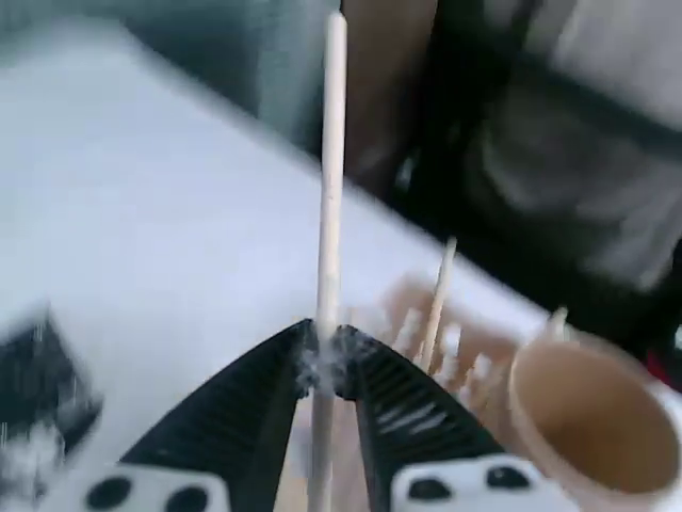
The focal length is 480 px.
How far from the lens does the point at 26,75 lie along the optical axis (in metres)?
0.55

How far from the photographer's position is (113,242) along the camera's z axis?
1.394ft

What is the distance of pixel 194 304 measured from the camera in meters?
0.41

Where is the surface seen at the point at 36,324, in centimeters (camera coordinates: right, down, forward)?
(-23.4, 5.1, 35.9)

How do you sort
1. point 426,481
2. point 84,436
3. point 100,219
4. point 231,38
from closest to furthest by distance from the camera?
point 426,481 < point 84,436 < point 100,219 < point 231,38

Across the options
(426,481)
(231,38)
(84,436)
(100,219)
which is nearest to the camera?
(426,481)

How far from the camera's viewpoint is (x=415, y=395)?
0.10 meters

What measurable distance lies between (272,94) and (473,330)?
34.05 inches

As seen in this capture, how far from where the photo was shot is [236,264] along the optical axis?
0.44 meters

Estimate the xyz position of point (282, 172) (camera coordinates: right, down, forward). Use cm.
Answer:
(-7.7, -9.5, 54.2)

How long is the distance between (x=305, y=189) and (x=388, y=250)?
0.385 feet

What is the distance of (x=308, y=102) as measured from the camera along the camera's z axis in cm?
124.0

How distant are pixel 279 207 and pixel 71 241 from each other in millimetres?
192

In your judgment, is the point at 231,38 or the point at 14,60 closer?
the point at 14,60

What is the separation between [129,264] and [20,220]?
0.10m

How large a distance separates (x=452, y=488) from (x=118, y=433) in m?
0.32

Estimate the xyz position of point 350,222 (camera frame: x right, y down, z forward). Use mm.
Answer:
(-1, -37, 520)

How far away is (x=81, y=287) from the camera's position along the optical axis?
0.39 metres

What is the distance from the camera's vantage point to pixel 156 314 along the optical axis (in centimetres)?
39.2

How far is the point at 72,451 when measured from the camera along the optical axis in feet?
1.02

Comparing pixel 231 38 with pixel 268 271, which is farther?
pixel 231 38

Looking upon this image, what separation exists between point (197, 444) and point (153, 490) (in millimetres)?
13

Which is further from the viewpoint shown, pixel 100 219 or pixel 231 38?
pixel 231 38
